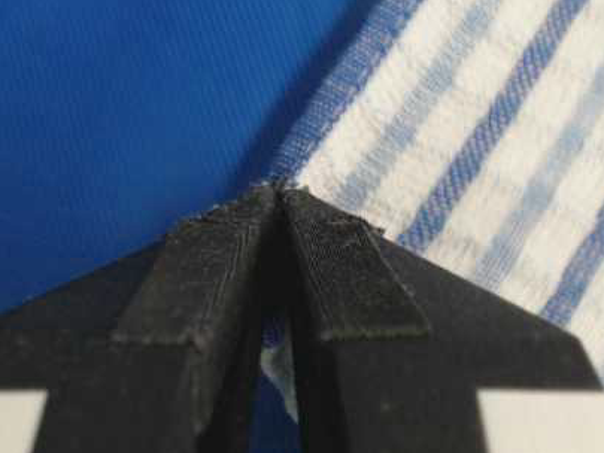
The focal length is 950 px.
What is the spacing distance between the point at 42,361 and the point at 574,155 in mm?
121

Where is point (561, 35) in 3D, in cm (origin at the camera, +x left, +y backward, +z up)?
(-5.0, -18.3, 3.7)

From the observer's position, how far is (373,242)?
12.9 centimetres

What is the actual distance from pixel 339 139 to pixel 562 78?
45 mm

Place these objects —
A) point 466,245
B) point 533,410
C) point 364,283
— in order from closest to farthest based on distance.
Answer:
point 533,410
point 364,283
point 466,245

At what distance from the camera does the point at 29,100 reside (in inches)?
7.31

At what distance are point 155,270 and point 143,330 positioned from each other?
19 millimetres

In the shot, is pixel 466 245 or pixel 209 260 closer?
pixel 209 260

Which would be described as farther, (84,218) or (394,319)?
(84,218)

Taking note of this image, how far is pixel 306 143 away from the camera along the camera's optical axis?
0.174m

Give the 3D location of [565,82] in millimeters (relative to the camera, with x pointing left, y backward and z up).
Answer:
(-50, -182, 28)

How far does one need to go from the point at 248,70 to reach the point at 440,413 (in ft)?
0.372

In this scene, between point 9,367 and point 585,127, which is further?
point 585,127

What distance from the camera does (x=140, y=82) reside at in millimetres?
186

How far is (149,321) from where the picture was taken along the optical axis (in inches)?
3.84

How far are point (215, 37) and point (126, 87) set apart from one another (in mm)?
20

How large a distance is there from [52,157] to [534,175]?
0.302 feet

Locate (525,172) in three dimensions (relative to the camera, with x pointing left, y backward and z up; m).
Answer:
(-0.042, -0.178, 0.010)

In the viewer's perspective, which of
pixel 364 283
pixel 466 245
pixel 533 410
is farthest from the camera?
pixel 466 245

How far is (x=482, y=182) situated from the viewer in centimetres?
17.7

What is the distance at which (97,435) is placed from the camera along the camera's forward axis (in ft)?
0.257

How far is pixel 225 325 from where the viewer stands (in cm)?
11.0

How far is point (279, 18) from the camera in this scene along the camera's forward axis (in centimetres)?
18.7
